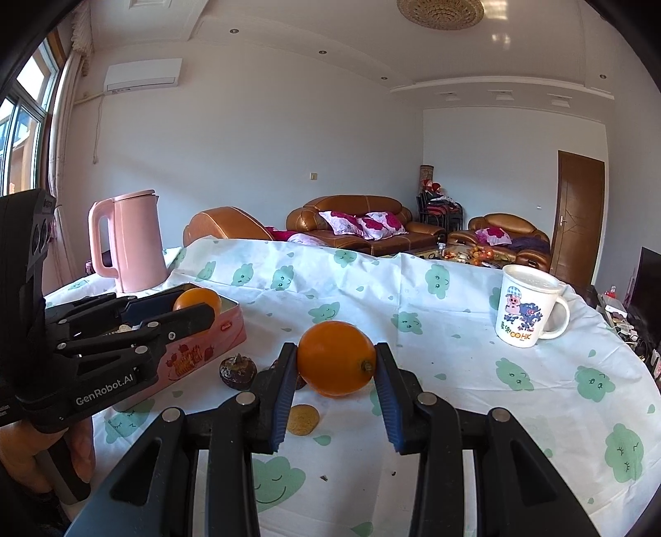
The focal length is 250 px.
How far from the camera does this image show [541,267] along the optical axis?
2.310 m

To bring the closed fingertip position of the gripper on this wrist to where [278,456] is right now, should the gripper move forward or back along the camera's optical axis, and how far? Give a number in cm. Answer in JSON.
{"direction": "forward", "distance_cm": 2.6}

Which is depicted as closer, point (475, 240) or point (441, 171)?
point (475, 240)

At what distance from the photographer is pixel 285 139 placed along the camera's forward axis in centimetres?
251.8

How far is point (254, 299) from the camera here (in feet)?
1.350

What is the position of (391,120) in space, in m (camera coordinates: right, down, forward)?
(0.944, -2.687, 3.444)

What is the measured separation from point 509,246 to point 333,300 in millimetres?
3264

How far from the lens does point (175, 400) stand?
192mm

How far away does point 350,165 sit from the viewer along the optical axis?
3.216 m

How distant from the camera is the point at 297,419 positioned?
17.4 centimetres

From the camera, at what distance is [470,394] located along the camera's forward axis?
21.0 cm

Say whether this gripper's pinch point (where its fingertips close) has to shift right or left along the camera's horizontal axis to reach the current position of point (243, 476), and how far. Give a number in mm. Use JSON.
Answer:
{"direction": "left", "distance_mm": 23}

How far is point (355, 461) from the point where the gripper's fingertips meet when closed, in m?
0.097

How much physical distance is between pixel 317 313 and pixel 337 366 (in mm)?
277

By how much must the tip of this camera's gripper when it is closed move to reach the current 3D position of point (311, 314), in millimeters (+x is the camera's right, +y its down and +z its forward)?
(-34, 8, 245)

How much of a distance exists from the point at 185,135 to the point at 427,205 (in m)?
3.601

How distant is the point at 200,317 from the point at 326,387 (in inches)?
3.76

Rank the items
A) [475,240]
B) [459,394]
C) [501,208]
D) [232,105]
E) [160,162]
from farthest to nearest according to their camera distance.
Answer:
1. [501,208]
2. [475,240]
3. [232,105]
4. [160,162]
5. [459,394]

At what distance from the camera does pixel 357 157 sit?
3.236m

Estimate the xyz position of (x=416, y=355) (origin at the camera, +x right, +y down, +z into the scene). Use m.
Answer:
(0.096, 0.082, 0.276)

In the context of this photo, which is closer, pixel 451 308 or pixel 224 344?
pixel 224 344

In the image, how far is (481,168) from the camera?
340.2 centimetres

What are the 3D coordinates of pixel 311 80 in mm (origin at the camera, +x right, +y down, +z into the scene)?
(-282, -2576, 2422)

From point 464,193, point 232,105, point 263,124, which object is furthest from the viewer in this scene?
point 464,193

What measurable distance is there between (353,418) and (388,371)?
12.9cm

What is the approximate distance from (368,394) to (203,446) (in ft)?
0.598

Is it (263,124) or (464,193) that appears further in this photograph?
(464,193)
